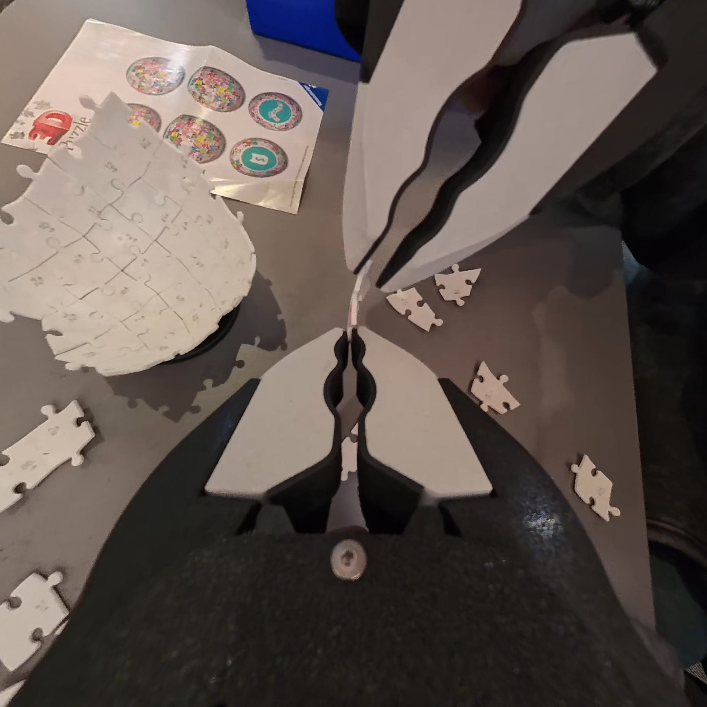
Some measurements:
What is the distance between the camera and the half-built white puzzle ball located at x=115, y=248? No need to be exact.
Approximately 0.18 metres.
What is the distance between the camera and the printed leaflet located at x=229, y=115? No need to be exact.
Approximately 0.25 metres.
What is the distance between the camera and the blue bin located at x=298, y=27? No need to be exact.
Approximately 0.28 metres.
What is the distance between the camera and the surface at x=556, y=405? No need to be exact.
Approximately 0.23 metres.
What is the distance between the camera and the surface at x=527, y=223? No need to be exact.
Approximately 0.28 metres.
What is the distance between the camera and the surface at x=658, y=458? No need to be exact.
Approximately 0.28 metres.
